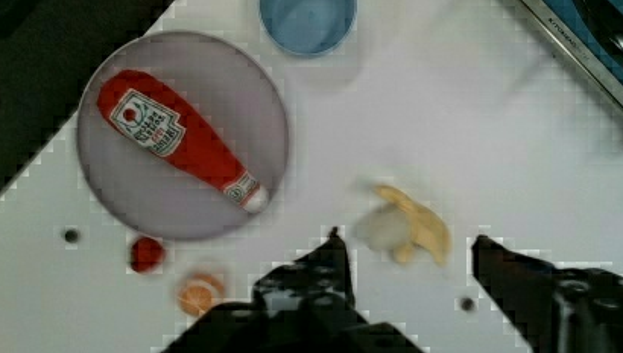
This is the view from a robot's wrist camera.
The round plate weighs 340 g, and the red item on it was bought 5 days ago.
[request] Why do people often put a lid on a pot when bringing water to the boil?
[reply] A lid keeps heat and steam in, so the water boils sooner.
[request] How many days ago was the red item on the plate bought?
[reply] 5 days ago
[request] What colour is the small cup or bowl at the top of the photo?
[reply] Blue
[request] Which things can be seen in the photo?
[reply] A red ketchup bottle on a round greyish plate, a blue cup or bowl, a small red object, a round orange object, a pale and yellow object, and black gripper parts are in view on a white surface.
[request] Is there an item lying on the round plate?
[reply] Yes, there is.
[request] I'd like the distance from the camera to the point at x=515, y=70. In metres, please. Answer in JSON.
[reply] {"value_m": 0.584}
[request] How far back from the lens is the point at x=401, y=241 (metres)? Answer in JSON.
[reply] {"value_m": 0.582}
